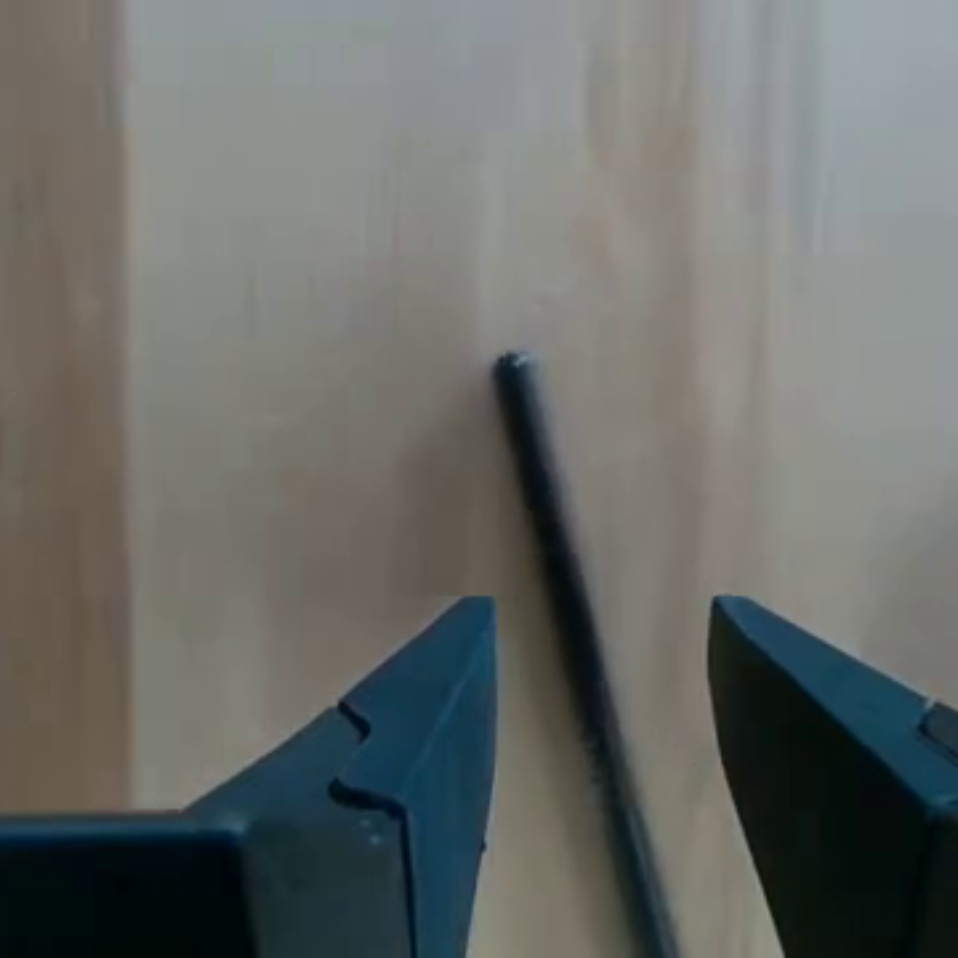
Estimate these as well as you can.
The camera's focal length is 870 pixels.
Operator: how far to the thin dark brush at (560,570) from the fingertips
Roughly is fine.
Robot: I estimate 0.01 m.
